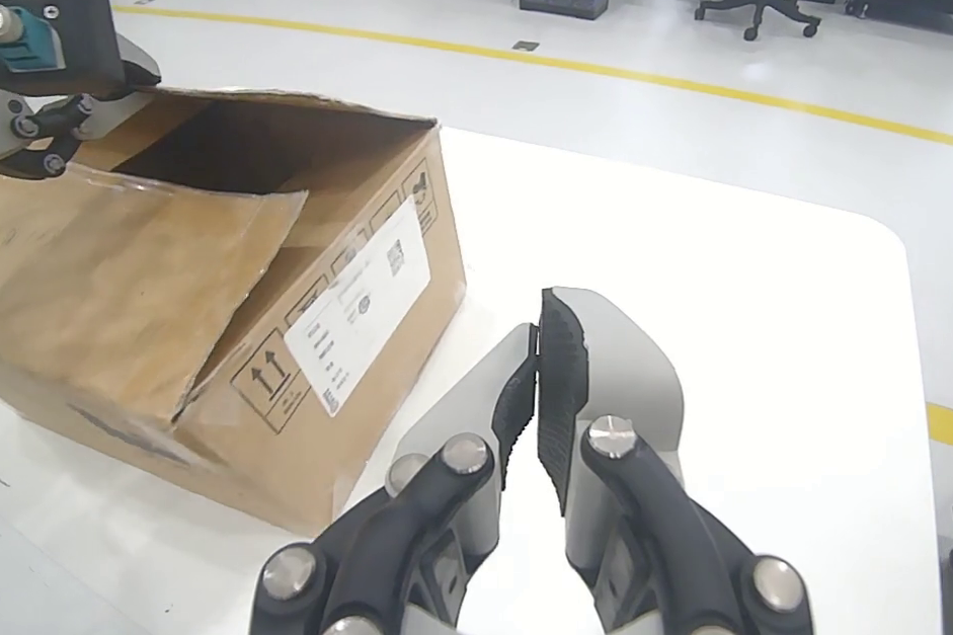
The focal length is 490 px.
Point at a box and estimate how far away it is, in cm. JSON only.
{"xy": [226, 299], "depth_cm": 22.3}
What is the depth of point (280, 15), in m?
2.74
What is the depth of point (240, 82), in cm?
217.4
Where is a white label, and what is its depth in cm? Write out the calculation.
Pixel: (339, 335)
Endpoints: (308, 379), (418, 221)
Apparent span = √((418 - 308)² + (379 - 221)²) = 193 px
True span ≈ 12.3 cm
Distance = focal length × true span / apparent span = 490 × 12.3 / 193 = 31.2 cm
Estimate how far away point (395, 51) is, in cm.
237.7
